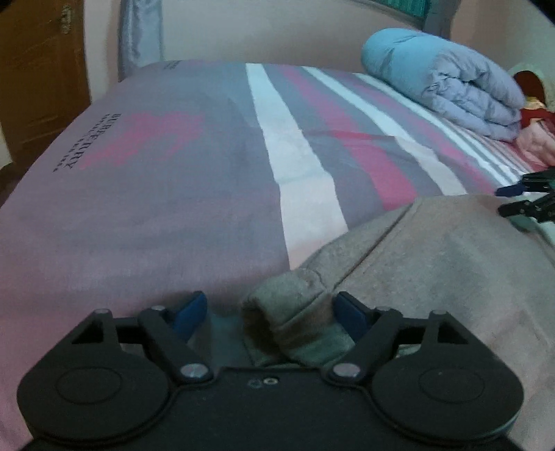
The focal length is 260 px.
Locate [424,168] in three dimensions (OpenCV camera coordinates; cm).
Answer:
(20.4, -9.4, 30.0)

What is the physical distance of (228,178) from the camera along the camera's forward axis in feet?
0.772

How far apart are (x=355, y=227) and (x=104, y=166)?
0.258 meters

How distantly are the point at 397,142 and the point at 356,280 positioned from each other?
0.952 ft

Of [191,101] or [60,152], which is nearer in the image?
[60,152]

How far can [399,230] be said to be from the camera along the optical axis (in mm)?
186

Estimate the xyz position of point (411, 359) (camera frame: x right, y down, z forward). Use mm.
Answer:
(39, 34, 60)

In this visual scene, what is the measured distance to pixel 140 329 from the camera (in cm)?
8.6

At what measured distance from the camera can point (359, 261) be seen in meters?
0.168

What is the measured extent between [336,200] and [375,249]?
0.073 meters

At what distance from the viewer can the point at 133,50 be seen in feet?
2.644

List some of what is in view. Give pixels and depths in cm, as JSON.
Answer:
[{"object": "rolled blue quilt", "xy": [447, 76], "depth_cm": 49.9}, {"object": "grey-brown pants", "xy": [434, 250], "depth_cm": 18.0}]

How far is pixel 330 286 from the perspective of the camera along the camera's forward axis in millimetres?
152

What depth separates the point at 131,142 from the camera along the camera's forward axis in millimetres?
271

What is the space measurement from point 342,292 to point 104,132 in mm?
365

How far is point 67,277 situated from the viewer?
0.138 metres

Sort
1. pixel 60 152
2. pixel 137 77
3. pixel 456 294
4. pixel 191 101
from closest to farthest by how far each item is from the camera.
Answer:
pixel 456 294, pixel 60 152, pixel 191 101, pixel 137 77

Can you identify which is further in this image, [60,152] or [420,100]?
[420,100]
